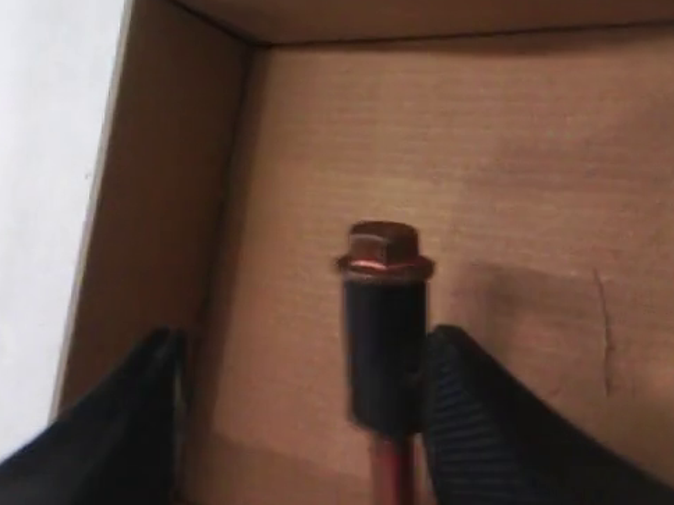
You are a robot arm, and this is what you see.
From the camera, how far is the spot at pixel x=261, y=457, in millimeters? That's 203 millimeters.
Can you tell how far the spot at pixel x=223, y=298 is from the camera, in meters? Approximately 0.216 meters.
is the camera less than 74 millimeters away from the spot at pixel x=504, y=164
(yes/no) no
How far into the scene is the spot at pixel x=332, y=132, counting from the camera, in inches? 8.0 inches, roughly.
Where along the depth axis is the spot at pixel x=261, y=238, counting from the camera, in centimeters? That's 21.1 centimeters.
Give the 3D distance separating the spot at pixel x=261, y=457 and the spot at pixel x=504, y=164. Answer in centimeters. Best guess: 10.7 centimeters.
